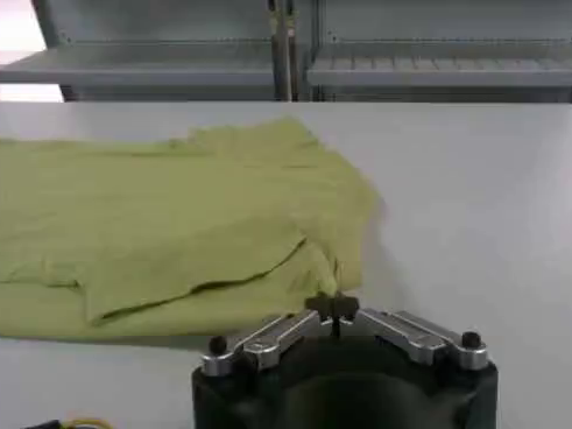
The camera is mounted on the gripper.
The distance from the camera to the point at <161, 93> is 103.5 cm.
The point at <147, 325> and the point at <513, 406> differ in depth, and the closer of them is the point at <513, 406>.
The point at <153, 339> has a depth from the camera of 31.9 cm.
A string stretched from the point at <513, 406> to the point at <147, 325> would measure 27.5 cm.
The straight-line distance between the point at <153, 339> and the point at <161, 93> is 85.3 cm.
